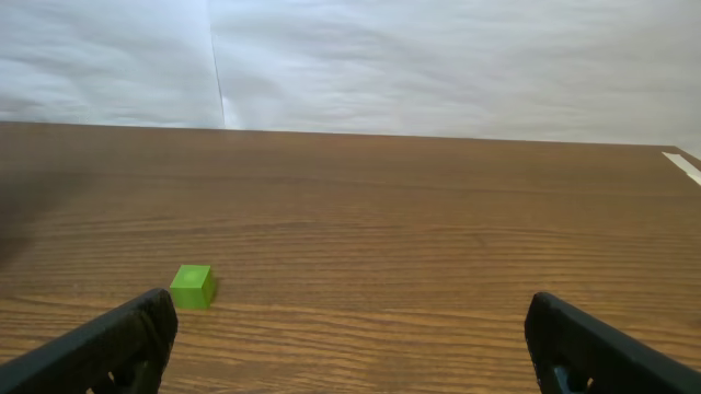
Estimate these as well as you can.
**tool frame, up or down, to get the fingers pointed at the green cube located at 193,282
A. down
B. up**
A. down

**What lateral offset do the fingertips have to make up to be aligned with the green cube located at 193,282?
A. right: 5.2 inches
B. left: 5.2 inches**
B. left: 5.2 inches

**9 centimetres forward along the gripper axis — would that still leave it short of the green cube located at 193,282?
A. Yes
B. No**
A. Yes

